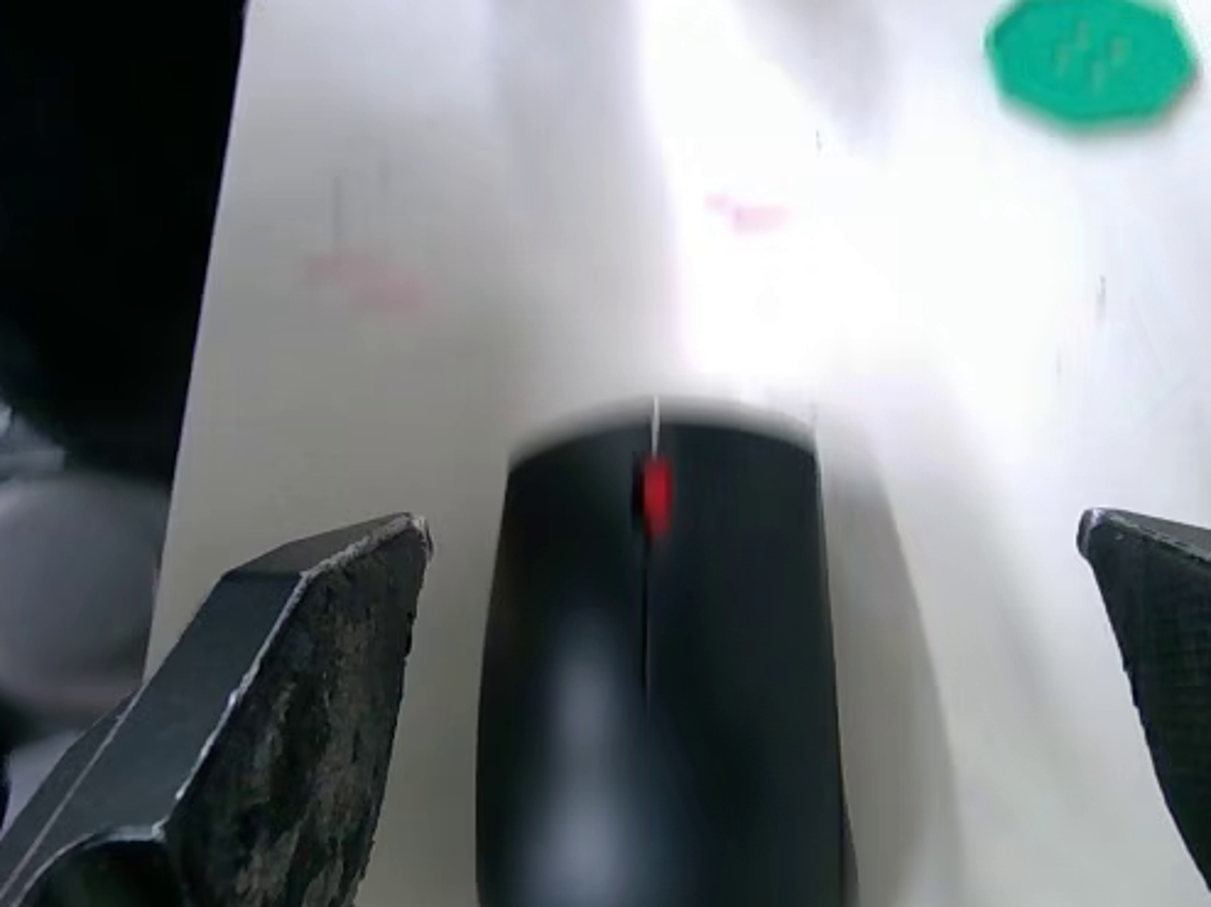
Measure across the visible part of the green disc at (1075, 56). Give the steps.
Physical size ~ 4.3 cm
Opposite edges: (994, 70), (1187, 38)
Size in pixels = sqrt((1187 - 994)**2 + (70 - 38)**2) = 196 px
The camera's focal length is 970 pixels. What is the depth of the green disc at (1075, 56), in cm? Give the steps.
Depth = focal length * physical size / size in pixels = 970 * 4.3 / 196 = 21.3 cm
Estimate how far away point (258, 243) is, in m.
0.220
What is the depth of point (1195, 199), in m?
0.198
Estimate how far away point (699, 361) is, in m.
0.195
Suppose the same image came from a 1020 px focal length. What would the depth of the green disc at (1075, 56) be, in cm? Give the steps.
Depth = focal length * physical size / size in pixels = 1020 * 4.3 / 196 = 22.4 cm
